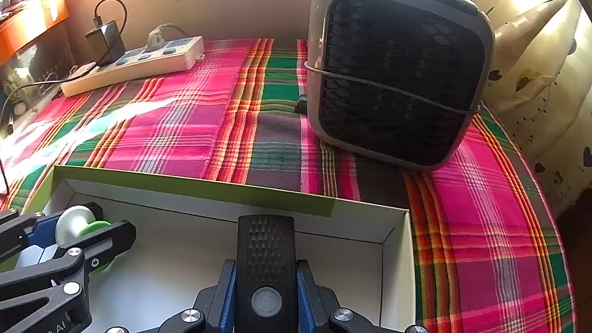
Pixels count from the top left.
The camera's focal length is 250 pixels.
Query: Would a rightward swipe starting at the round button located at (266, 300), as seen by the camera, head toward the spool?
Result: no
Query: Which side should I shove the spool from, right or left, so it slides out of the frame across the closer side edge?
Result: right
